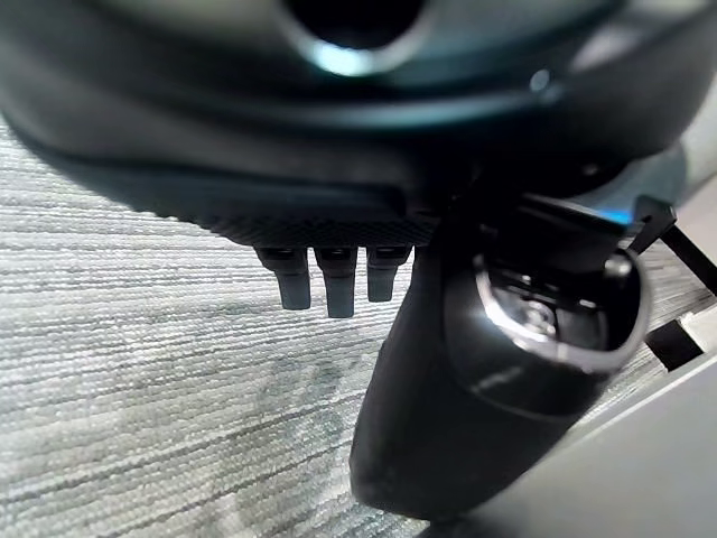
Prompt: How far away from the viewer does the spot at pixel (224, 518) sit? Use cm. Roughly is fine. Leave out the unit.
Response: 18

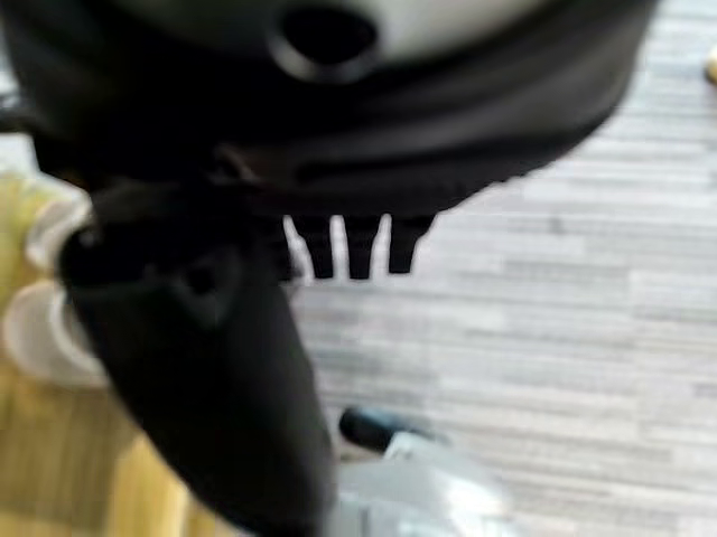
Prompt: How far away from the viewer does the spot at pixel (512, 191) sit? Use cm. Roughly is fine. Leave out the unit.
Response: 59

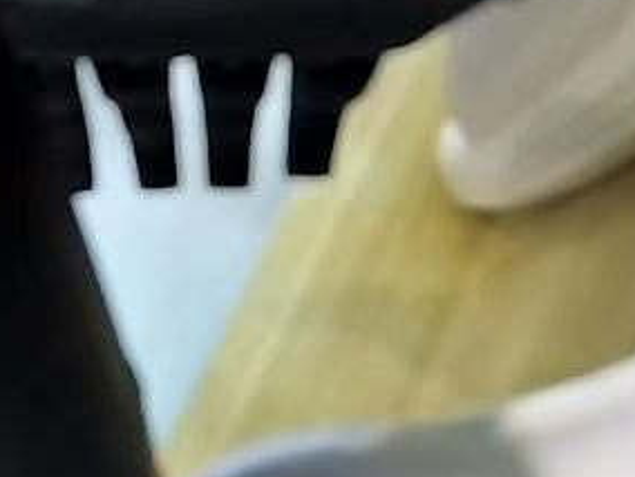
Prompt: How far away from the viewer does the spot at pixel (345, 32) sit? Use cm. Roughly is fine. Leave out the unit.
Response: 6

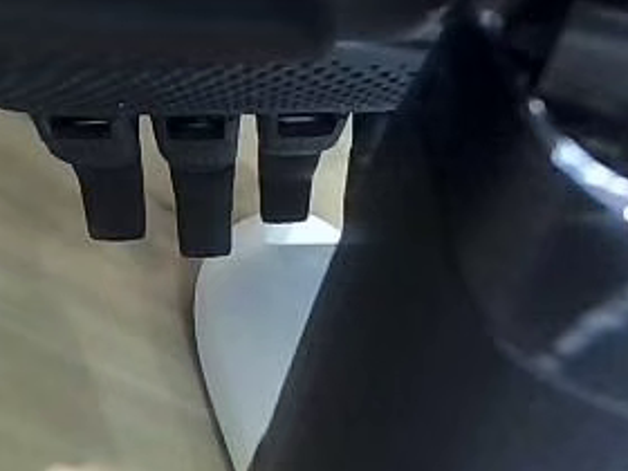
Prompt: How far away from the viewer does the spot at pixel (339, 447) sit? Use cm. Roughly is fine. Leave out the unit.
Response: 7

